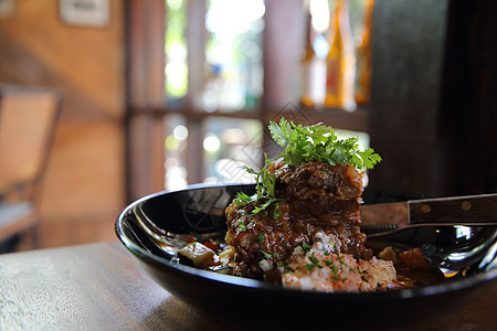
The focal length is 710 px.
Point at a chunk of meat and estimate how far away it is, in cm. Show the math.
Location: (298, 217)
Edge pixels: (235, 248), (361, 184)
Span in the image = sqrt((361 - 235)^2 + (248 - 184)^2) = 141 px
True span: about 8.4 cm
Distance = focal length * true span / span in the image = 710 * 8.4 / 141 = 42.3 cm
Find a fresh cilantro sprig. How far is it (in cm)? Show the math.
Location: (303, 153)
Edge pixels: (234, 200), (355, 137)
Span in the image = sqrt((355 - 234)^2 + (200 - 137)^2) = 136 px
True span: about 8.3 cm
Distance = focal length * true span / span in the image = 710 * 8.3 / 136 = 43.3 cm
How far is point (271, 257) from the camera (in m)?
0.40
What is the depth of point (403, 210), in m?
0.46
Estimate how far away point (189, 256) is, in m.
0.43
